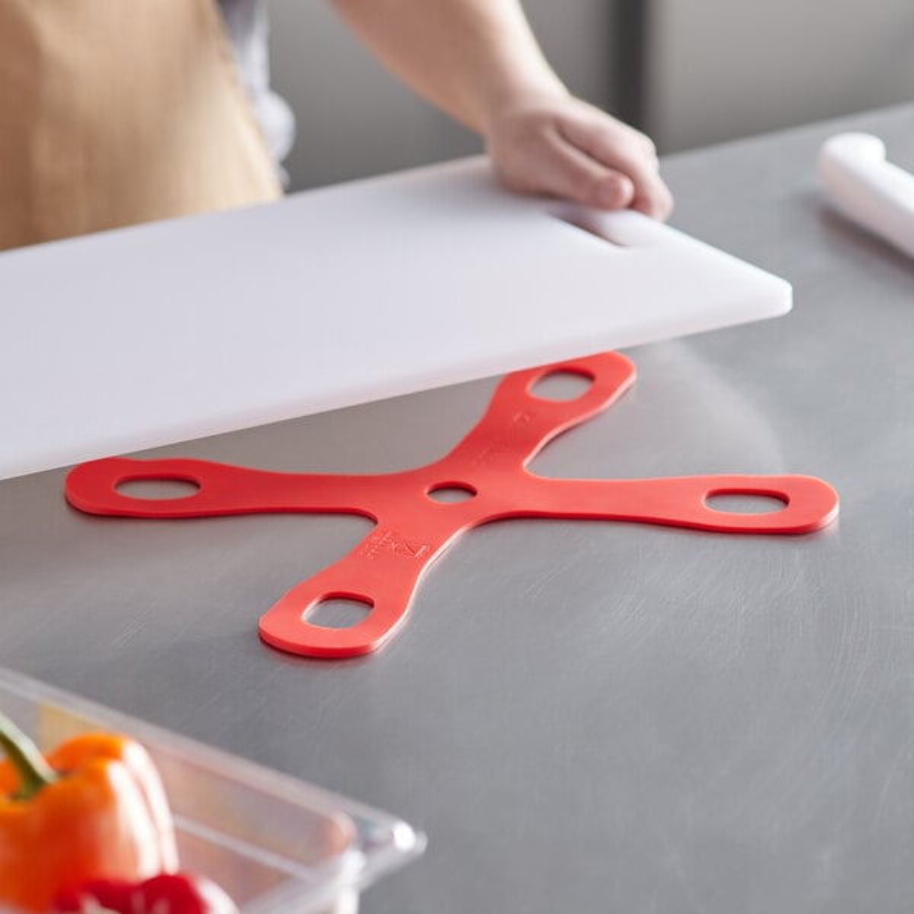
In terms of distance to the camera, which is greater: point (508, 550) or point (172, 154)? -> point (172, 154)
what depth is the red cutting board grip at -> approx. 39.2 inches
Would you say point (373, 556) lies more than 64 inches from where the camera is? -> no
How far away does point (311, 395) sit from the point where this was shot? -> approx. 39.5 inches
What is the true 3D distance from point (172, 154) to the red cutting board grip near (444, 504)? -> approx. 16.5 inches
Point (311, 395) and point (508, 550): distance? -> approx. 3.9 inches
